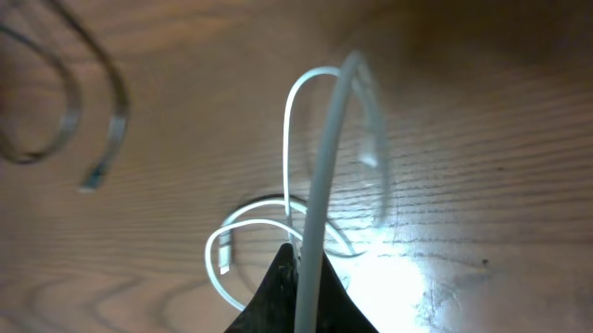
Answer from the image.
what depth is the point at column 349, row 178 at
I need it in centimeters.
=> 19.0 cm or so.
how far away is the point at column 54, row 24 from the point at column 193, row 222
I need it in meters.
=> That's roughly 0.199 m.
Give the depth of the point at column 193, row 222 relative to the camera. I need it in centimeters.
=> Approximately 24.2 cm.
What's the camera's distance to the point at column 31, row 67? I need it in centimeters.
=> Roughly 26.6 cm from the viewpoint.
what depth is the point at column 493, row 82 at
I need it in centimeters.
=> I'd say 15.2 cm.
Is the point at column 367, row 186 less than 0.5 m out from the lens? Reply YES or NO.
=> YES
